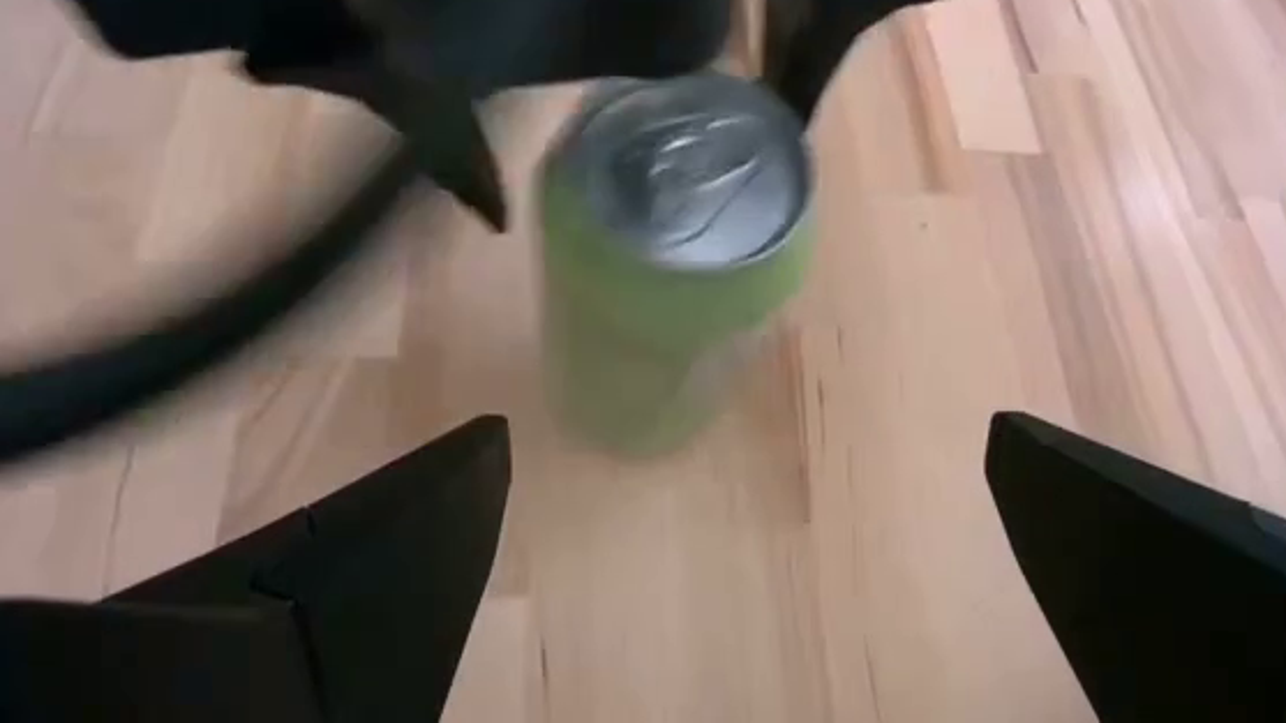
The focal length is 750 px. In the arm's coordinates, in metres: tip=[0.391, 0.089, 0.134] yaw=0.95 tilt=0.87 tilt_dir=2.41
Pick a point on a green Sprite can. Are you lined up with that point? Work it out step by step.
Green Sprite can: at (675, 181)
Where the gripper would land if it went straight down: (657, 588)
Offset right in the picture: about -0.011 m, ignoring height (the point only appears right of the landing spot because of the viewpoint)
Offset up in the picture: about 0.063 m
Picture right, in the arm's axes = (cos(yaw), sin(yaw)) = (cos(0.95), sin(0.95)) = (0.582, 0.813)
Picture up, in the arm's axes = (-sin(yaw), cos(yaw)) = (-0.813, 0.582)
Move = offset right * picture right + offset up * picture up = -0.011 * (0.582, 0.813) + 0.063 * (-0.813, 0.582) = (-0.058, 0.028) m
New position = tip + move = (0.391, 0.089) + (-0.058, 0.028) = (0.333, 0.117) m
Length of the move = sqrt((-0.058)^2 + 0.028^2) = 0.064 m
Lined up (within 0.02 m)? 0.064 >= 0.02, so no
